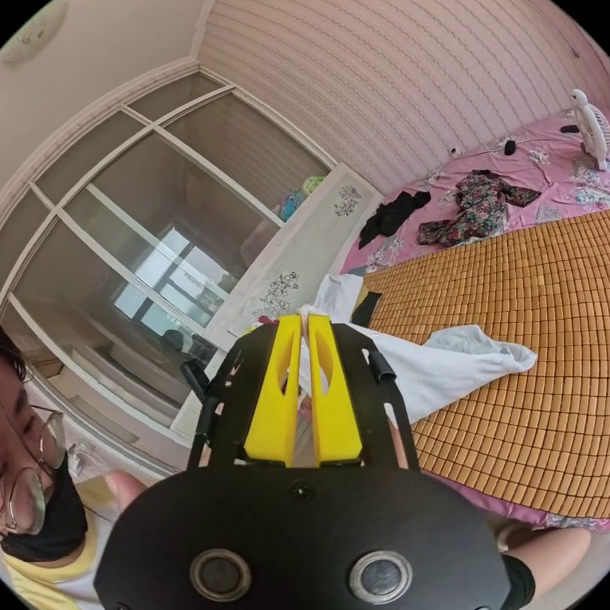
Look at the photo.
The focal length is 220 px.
Depth reading at pixel 319,245?
A. 11.82 metres B. 1.58 metres C. 6.04 metres D. 3.08 metres
Answer: B
What distance is pixel 151,303 from the camera at?
A. 5.87 metres B. 1.25 metres C. 2.71 metres D. 0.58 metres
Answer: B
depth of pixel 423,207
A. 2.18 metres B. 1.25 metres C. 0.71 metres D. 3.82 metres
Answer: B
In this photo, does pixel 198,214 lie less than 0.7 metres from the point the shot was taken from?
A. Yes B. No
Answer: B
dist pixel 319,245 to pixel 163,190?
A. 0.54 metres B. 1.19 metres
Answer: B
